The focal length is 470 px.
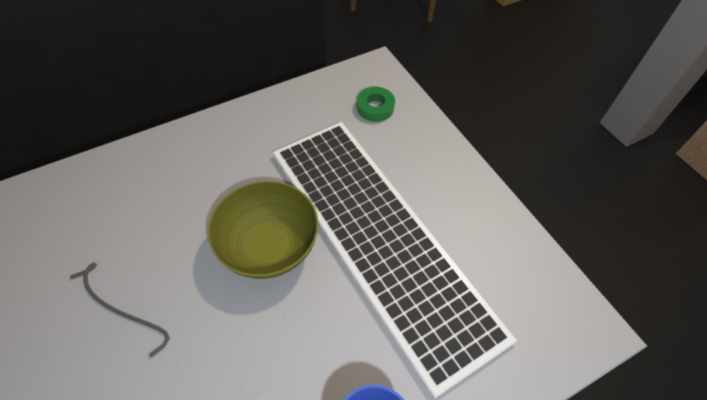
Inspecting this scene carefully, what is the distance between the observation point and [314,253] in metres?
0.67

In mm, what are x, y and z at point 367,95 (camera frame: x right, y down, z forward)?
(24, -184, 820)

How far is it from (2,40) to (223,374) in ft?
2.50

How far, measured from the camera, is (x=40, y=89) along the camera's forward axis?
96.2 cm

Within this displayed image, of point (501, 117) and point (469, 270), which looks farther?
point (501, 117)

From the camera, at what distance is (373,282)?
0.63 meters

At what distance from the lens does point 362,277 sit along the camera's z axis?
636 millimetres

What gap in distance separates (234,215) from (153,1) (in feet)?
1.81

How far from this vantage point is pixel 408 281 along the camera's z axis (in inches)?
24.86

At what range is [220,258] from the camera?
604 mm

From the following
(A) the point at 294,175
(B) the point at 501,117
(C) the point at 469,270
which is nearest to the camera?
(C) the point at 469,270

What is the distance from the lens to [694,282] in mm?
1544

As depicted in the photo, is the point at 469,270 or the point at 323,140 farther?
the point at 323,140

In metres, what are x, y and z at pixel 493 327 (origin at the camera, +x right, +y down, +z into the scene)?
(0.178, 0.163, 0.599)

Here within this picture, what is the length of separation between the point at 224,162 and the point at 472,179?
40.0 cm

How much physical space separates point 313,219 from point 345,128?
203 millimetres

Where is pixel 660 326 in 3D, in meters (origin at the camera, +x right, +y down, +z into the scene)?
(0.948, 0.392, 1.461)

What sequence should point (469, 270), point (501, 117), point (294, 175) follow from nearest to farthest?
point (469, 270) → point (294, 175) → point (501, 117)

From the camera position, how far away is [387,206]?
69.6cm

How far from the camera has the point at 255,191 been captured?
676 millimetres

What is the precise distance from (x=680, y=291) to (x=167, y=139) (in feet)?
5.27

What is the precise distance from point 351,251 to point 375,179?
130 millimetres
